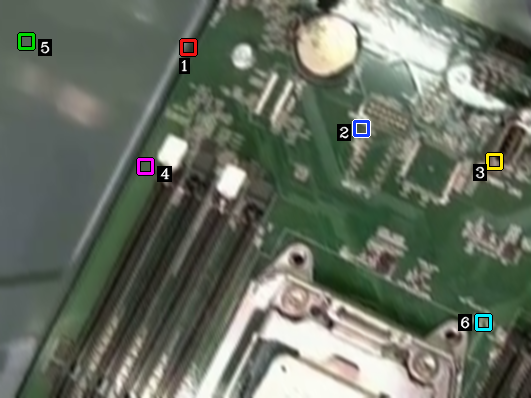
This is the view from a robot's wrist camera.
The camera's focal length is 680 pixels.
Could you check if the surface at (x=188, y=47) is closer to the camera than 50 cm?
Yep
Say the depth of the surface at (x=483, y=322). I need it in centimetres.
22.1 cm
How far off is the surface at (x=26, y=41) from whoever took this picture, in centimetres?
12.9 cm
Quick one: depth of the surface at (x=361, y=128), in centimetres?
22.7 cm
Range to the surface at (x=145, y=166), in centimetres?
22.8 cm
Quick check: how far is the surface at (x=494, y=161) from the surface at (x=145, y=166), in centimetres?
11.3 cm
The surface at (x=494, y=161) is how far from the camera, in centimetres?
21.9 cm
